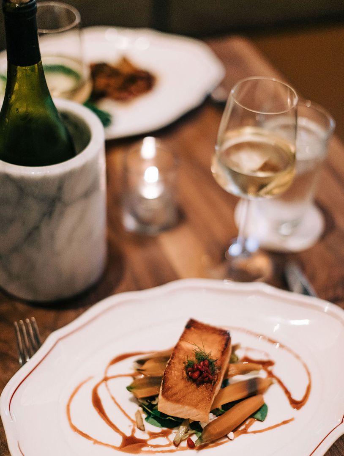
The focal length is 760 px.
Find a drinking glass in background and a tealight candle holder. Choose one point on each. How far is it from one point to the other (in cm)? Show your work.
Drinking glass in background: pixel (255, 162), depth ≈ 73.4 cm
Tealight candle holder: pixel (149, 188), depth ≈ 87.7 cm
Gap across the image ≈ 10.7 cm
Depth gap = 87.7 − 73.4 = 14.3 cm
Straight-line distance = √(gap across the image² + depth gap²) = √(10.7² + 14.3²) = 17.9 cm
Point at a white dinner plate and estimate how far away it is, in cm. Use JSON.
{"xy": [169, 69], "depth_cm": 105.2}
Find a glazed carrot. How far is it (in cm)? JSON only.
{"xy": [230, 419], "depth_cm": 63.6}
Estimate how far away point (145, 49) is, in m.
1.089
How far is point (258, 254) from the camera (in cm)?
82.8
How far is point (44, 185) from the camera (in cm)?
65.8
